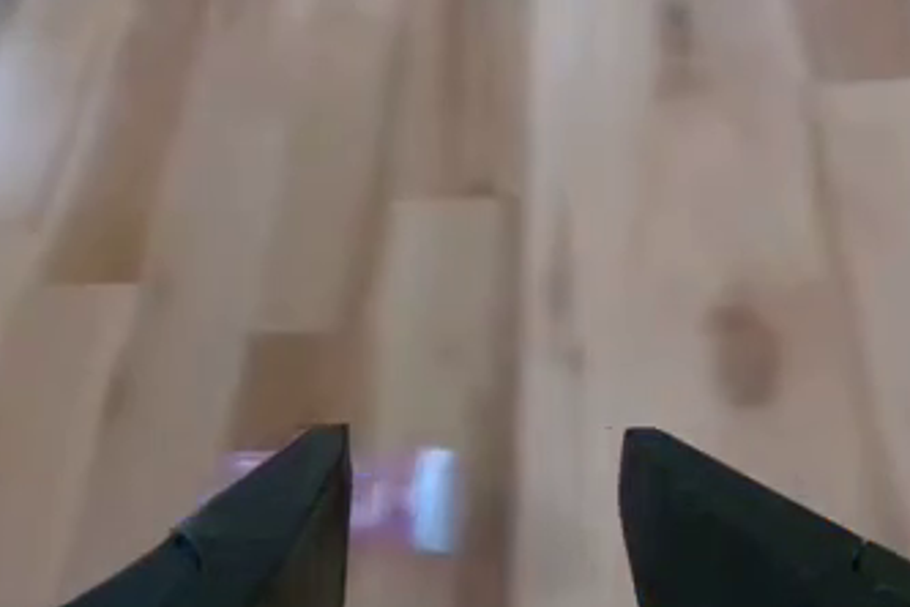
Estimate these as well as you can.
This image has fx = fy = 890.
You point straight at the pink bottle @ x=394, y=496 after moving 1.8 centimeters left and 7.6 centimeters down.
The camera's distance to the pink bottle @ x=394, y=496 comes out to 24.7 centimeters.
